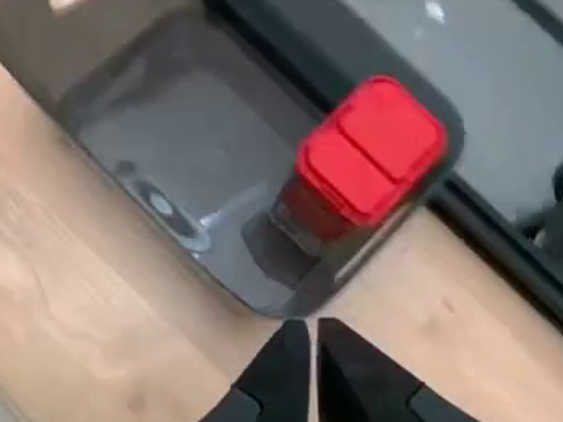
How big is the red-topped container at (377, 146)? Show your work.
True size ≈ 9.5 cm
Opposite edges: (289, 235), (419, 104)
Size in pixels = √((419 - 289)² + (235 - 104)²) = 185 px
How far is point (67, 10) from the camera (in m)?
0.265
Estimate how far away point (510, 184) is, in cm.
133.9
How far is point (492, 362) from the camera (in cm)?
31.0
